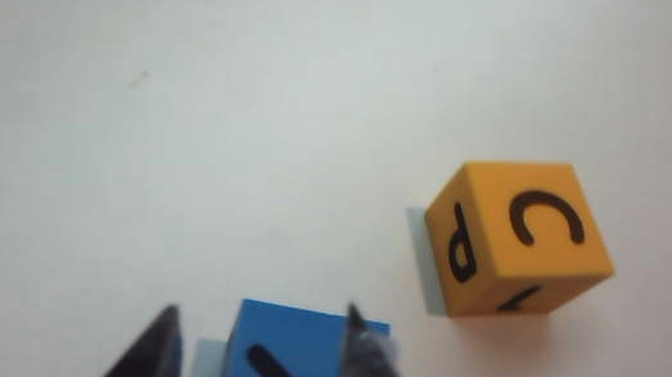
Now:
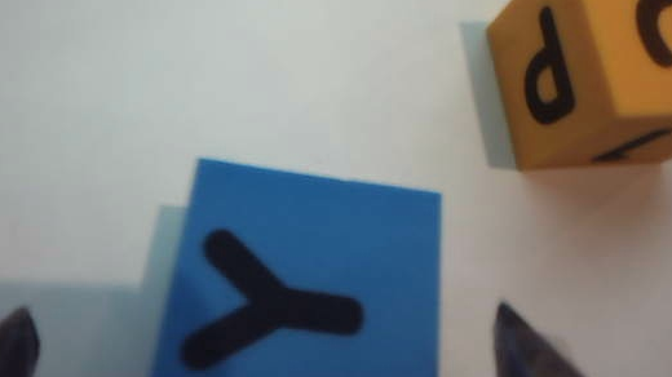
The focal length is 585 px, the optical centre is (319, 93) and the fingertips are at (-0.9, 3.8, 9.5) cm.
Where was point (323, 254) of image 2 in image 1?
[318, 361]
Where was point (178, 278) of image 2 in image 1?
[231, 375]
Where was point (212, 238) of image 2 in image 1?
[252, 349]
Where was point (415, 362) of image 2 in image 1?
out of view
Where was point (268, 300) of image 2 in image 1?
out of view
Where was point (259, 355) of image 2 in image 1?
out of view
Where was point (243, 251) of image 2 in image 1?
[270, 358]
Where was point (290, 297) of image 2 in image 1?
out of view
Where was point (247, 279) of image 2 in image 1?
[272, 376]
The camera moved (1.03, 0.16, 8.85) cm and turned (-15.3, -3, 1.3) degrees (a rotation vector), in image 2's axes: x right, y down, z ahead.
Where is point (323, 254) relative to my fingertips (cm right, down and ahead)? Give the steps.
Same point in image 1: (318, 361)
Lens distortion: small
With the camera's turn undone = (318, 361) rotated by (15.3, 3, -1.3) degrees = (352, 189)
Disparity in y = 189 - 254 = -65 px
Pixels from centre = 189 - 93 = 96 px
Depth = (focal length * move down - pixels from centre * move ahead) / disparity = (585 * 0.16 - 96 * 8.85) / (-65) = (93.6 - 849.6) / (-65) = -756 / (-65) = 11.6 cm
Right of the camera = (x - centre x) * depth / focal length = (323 - 319) * 11.6 / 585 = 0.1 cm
Down from the camera = (y - centre y) * depth / focal length = (254 - 93) * 11.6 / 585 = 3.2 cm
From the fingertips = (right, down, depth) - fingertips = (0.1, 3.2, 11.6) - (-0.9, 3.8, 9.5) = (1.0, -0.6, 2.1) cm
Between the fingers? no
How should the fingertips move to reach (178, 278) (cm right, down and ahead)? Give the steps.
Same point in image 1: (231, 375)
Lens distortion: small
With the camera's turn undone = (231, 375) rotated by (15.3, 3, -1.3) degrees = (272, 201)
Disparity in x = 272 - 178 = 94 px
Pixels from centre = 272 - 319 = -47 px
Depth = (focal length * move right - pixels from centre * move ahead) / disparity = (585 * 1.03 - (-47) * 8.85) / 94 = (602.55 - (-415.95)) / 94 = 1018.5 / 94 = 10.8 cm
Right of the camera = (x - centre x) * depth / focal length = (178 - 319) * 10.8 / 585 = -2.6 cm
Down from the camera = (y - centre y) * depth / focal length = (278 - 93) * 10.8 / 585 = 3.4 cm
From the fingertips = (right, down, depth) - fingertips = (-2.6, 3.4, 10.8) - (-0.9, 3.8, 9.5) = (-1.7, -0.4, 1.3) cm
Between the fingers? maybe
